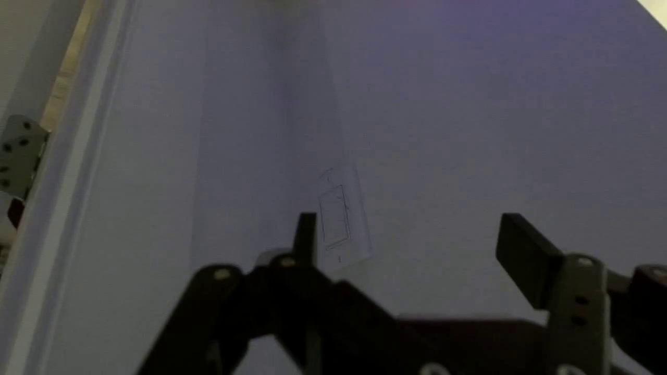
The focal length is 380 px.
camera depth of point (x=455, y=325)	9.4 cm
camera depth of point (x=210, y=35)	46.3 cm
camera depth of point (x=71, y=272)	24.0 cm
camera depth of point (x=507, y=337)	8.9 cm
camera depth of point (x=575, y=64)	30.9 cm
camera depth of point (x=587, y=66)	30.3 cm
